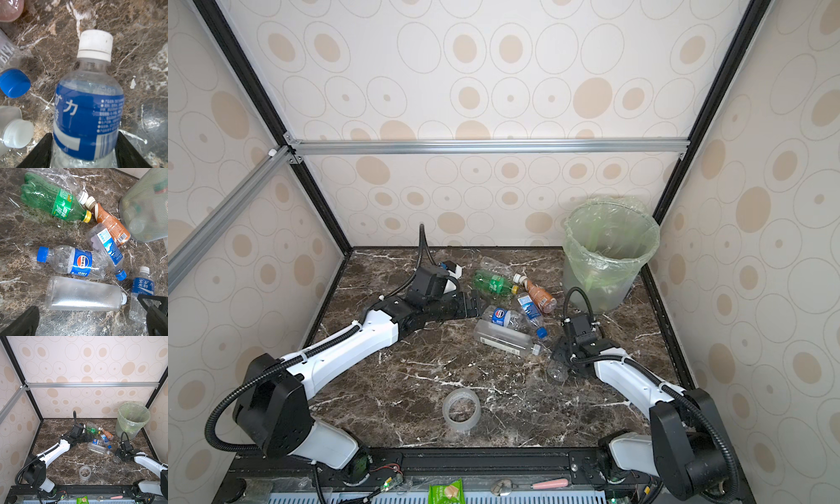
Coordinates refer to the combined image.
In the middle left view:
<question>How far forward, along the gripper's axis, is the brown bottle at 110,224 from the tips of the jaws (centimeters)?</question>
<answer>25</answer>
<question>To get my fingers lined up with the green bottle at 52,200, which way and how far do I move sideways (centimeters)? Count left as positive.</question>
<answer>+8</answer>
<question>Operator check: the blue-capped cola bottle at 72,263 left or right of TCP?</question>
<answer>left</answer>
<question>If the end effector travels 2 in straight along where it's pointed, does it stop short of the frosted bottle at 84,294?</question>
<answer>yes</answer>
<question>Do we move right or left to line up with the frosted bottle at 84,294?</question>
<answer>left</answer>
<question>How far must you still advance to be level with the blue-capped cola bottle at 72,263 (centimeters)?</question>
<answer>13</answer>
